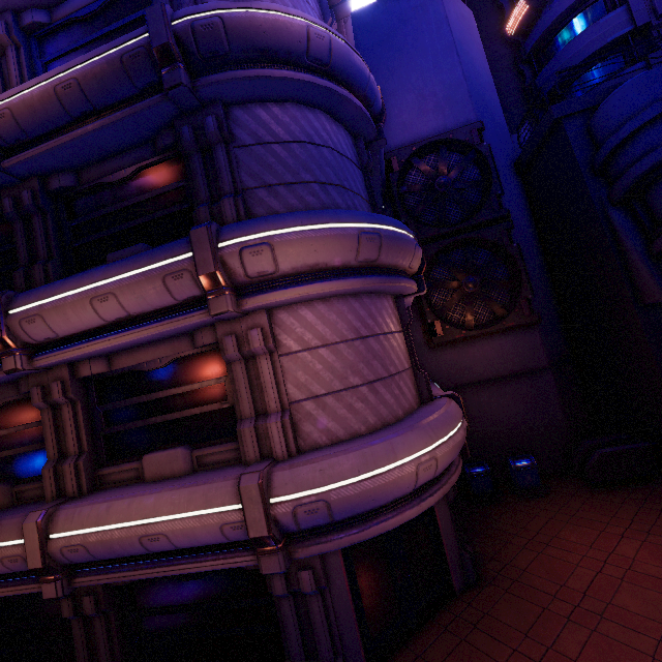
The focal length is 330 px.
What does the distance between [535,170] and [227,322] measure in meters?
15.1

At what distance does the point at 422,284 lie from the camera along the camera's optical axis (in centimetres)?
932

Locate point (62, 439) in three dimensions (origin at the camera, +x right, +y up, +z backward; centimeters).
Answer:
(-631, -254, -778)

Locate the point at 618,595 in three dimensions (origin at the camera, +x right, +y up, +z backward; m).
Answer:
(6.20, -5.70, -7.14)

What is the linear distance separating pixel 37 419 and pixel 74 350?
2.95 meters

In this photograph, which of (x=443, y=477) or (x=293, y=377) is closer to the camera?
(x=293, y=377)

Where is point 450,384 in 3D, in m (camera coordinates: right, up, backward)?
(5.00, -2.23, -13.86)

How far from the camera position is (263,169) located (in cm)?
732

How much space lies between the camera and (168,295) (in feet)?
21.3

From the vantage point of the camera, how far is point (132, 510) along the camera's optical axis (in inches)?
249

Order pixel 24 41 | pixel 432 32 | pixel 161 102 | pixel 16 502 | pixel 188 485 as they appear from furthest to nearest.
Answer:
pixel 432 32 > pixel 24 41 > pixel 16 502 > pixel 161 102 > pixel 188 485

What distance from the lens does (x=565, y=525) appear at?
32.2ft

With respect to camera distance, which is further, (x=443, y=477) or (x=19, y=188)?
(x=19, y=188)

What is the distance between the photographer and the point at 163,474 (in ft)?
23.5

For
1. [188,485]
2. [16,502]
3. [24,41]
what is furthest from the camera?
[24,41]

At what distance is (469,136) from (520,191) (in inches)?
165

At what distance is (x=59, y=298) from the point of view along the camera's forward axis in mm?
6828

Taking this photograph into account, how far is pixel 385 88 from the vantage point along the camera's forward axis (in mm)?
15000

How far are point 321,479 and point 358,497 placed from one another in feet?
2.37

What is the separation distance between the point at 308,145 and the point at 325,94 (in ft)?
4.10

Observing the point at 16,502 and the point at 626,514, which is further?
the point at 626,514

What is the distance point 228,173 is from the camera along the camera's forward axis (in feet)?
23.4

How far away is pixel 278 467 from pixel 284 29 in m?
8.80
